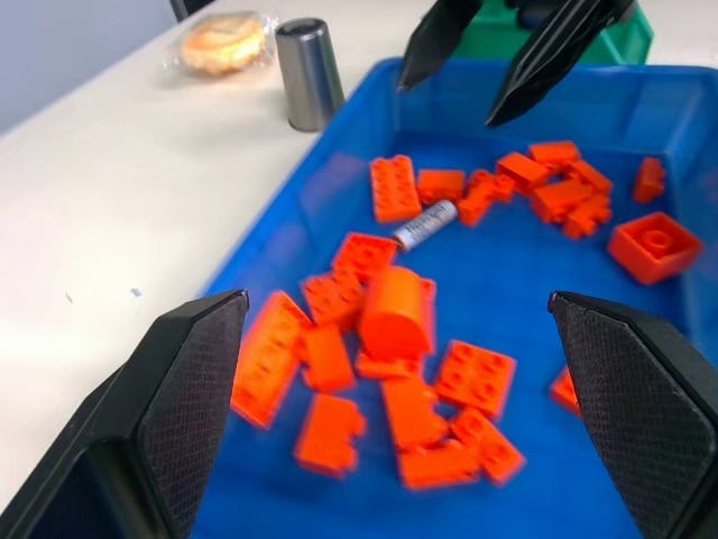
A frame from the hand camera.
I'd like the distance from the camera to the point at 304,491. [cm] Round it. Relative to the camera, the point at 304,491 sits at a depth of 19 cm.
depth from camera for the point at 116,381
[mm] From the lens, the point at 116,381 is about 63 mm away.
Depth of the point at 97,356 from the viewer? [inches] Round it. From where the picture was taken, the point at 97,356 is about 10 in away.
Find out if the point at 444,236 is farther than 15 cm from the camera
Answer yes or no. Yes.
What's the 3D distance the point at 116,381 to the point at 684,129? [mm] A string stretched from the point at 116,381 to the point at 684,129 would measure 362 mm.
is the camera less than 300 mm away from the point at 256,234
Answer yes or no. Yes.
